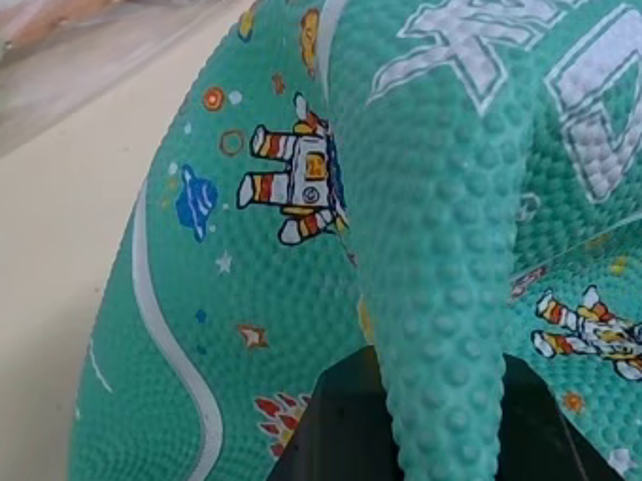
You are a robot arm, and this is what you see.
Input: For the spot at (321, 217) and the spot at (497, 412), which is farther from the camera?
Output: The spot at (321, 217).
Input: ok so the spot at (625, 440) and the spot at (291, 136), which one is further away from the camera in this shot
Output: The spot at (291, 136).
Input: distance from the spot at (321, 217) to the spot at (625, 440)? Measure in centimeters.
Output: 5.4cm.
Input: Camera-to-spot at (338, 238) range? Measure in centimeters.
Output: 11.4cm.
